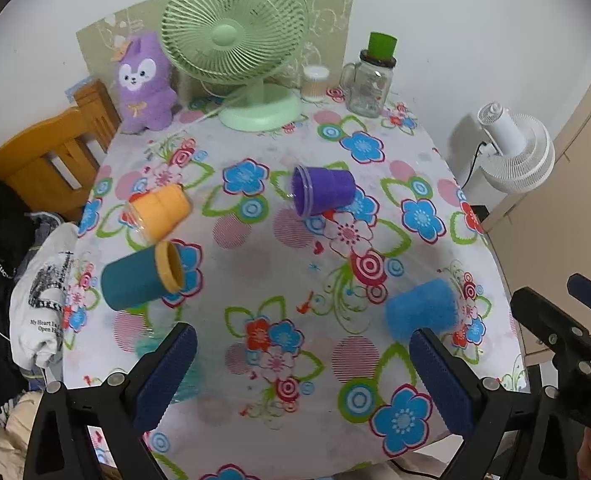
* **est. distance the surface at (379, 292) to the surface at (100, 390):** 31.3 cm
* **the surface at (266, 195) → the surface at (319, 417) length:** 31.0 cm
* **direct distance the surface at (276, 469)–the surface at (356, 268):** 27.5 cm
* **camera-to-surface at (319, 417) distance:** 24.0 cm
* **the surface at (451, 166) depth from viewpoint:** 88.1 cm
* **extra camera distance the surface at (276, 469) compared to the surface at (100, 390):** 15.2 cm
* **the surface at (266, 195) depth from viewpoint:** 38.2 cm
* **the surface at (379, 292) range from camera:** 31.5 cm
